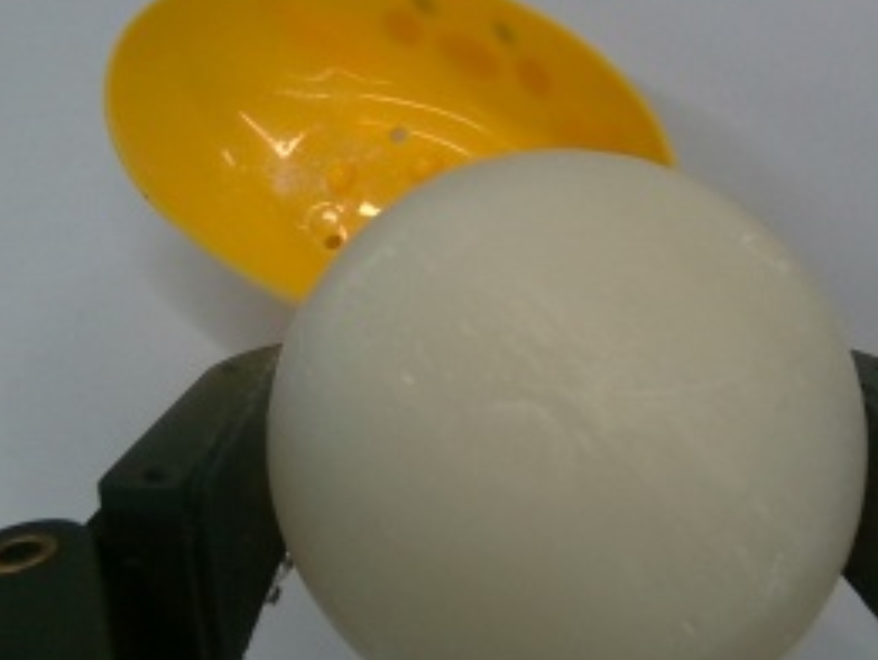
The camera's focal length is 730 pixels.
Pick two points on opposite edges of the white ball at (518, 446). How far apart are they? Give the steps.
Real span: about 6.2 cm
Edges: (270, 446), (862, 446)
Span in pixels = 862 - 270 = 592 px
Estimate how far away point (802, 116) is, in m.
0.19
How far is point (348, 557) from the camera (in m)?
0.07
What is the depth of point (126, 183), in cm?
21.9
